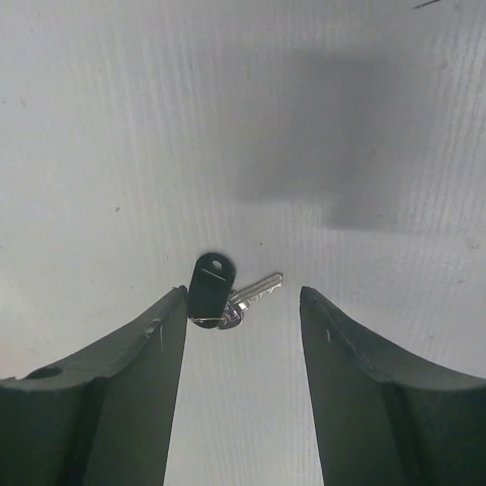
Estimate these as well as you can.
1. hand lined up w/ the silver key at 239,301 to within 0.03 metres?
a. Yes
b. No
b
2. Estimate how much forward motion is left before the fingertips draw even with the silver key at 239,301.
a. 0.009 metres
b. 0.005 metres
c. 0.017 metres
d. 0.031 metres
d
